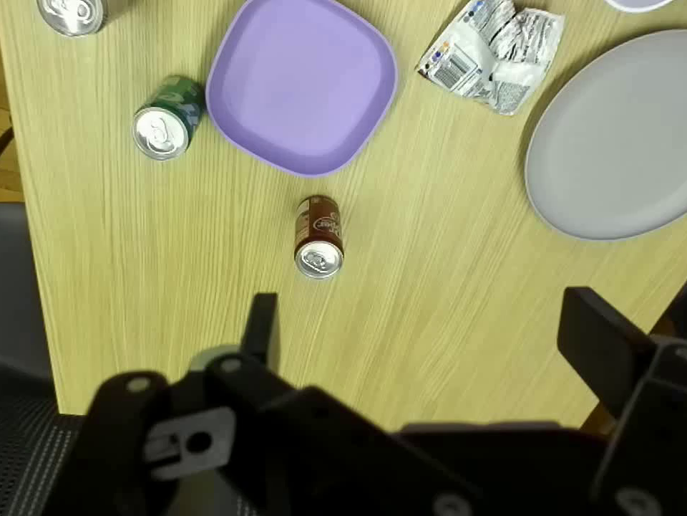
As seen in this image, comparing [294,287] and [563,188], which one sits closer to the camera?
[563,188]

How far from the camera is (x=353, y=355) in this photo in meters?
0.819

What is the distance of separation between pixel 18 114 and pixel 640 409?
67.0 cm

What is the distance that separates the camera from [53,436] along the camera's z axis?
1.136m

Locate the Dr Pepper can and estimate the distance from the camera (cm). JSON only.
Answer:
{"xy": [319, 229], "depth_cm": 59.3}

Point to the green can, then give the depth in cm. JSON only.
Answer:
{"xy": [174, 115], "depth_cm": 48.9}

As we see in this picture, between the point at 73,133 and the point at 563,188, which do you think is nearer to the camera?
the point at 73,133

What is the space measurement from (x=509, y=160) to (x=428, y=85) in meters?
0.139

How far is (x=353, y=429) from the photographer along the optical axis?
8.8cm

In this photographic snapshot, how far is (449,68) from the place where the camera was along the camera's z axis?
56.2 cm

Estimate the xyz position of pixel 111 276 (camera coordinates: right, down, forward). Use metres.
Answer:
(-0.322, 0.026, 0.716)

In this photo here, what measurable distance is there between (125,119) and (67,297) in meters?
0.296

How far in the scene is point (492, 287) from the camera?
748 millimetres

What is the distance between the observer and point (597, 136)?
2.027ft

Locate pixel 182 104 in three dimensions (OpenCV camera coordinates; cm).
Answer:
(-16.0, -15.1, 51.3)

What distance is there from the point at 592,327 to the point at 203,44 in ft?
1.698

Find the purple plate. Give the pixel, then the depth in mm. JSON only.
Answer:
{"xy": [303, 82], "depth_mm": 573}

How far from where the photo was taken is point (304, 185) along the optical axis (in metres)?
0.647

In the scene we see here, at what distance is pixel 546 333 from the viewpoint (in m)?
0.803

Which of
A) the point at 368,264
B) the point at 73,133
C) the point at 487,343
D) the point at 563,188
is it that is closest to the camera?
the point at 73,133
